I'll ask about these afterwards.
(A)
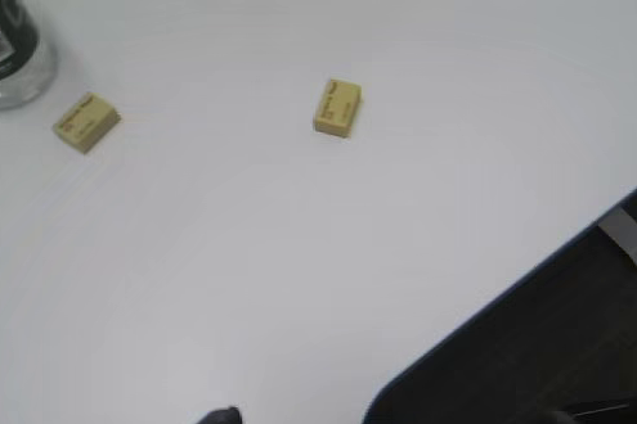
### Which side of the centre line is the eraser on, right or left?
Left.

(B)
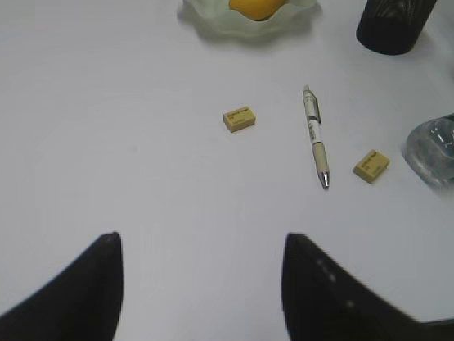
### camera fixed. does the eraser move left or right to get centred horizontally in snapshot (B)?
Left.

